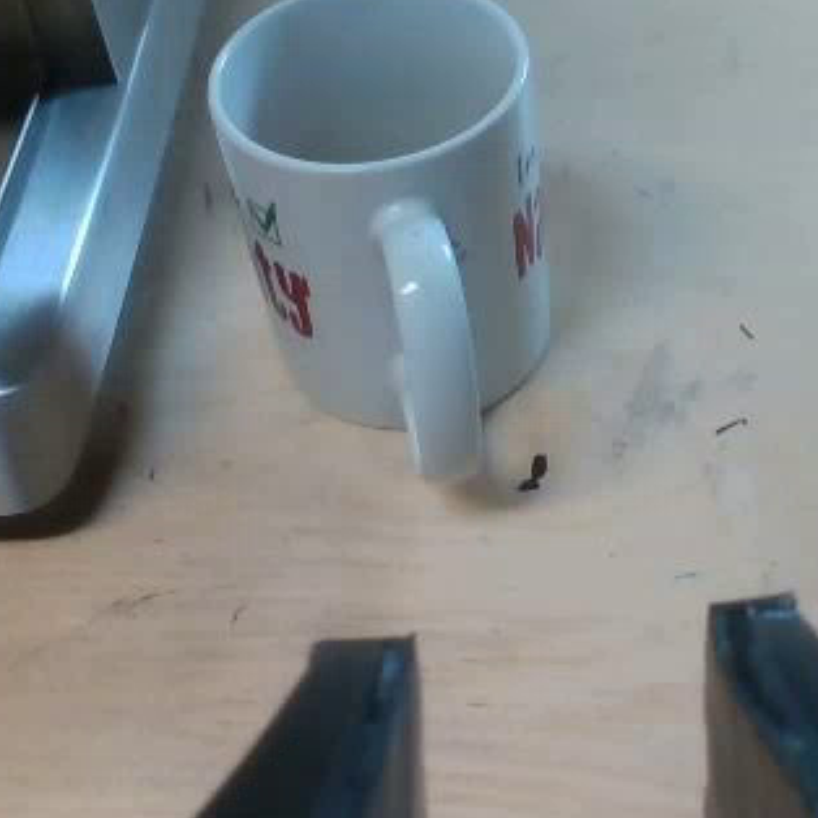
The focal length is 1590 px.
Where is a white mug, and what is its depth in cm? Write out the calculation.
Position in the image: (371, 100)
Endpoints: (249, 244), (539, 215)
Size in the image = sqrt((539 - 249)^2 + (244 - 215)^2) = 291 px
Actual size ≈ 7.6 cm
Distance = focal length * actual size / size in the image = 1590 * 7.6 / 291 = 41.5 cm
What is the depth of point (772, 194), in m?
0.504
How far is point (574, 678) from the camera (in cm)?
38.6
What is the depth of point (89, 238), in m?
0.434
